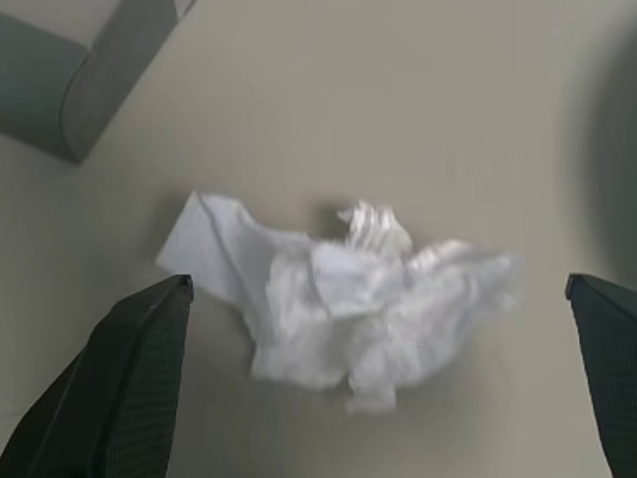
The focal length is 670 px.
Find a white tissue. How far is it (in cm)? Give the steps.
Position in the image: (376, 314)
Edge pixels: (167, 242), (467, 339)
Size in the image = sqrt((467 - 167)**2 + (339 - 242)**2) = 315 px
True size ~ 8.3 cm
Distance = focal length * true size / size in the image = 670 * 8.3 / 315 = 17.7 cm
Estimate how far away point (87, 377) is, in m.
0.09
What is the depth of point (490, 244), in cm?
18.3
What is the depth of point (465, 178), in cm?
19.1
